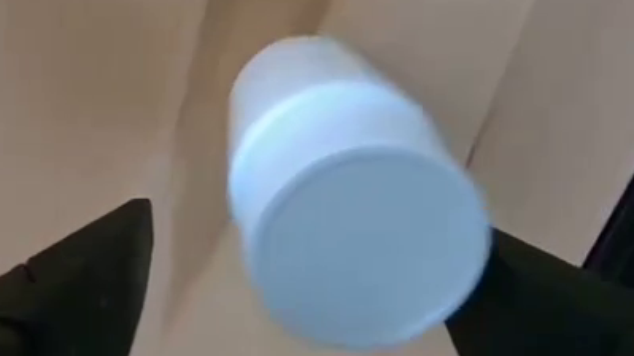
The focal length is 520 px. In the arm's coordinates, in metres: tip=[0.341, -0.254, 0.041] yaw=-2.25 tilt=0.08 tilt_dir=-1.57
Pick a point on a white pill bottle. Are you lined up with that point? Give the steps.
White pill bottle: at (355, 208)
Going straight down, the gripper lands at: (296, 231)
Gap right in the picture ~ 0.004 m
Gap up in the picture ~ 0.020 m
Picture right, in the arm's axes = (cos(yaw), sin(yaw)) = (cos(-2.25), sin(-2.25)) = (-0.628, -0.778)
Picture up, in the arm's axes = (-sin(yaw), cos(yaw)) = (0.778, -0.628)
Move = gap right * picture right + gap up * picture up = 0.004 * (-0.628, -0.778) + 0.020 * (0.778, -0.628) = (0.013, -0.016) m
New position = tip + move = (0.341, -0.254) + (0.013, -0.016) = (0.354, -0.270) m
Distance to move = sqrt(0.013**2 + (-0.016)**2) = 0.021 m
Lined up (within 0.02 m)? 0.021 >= 0.02, so no
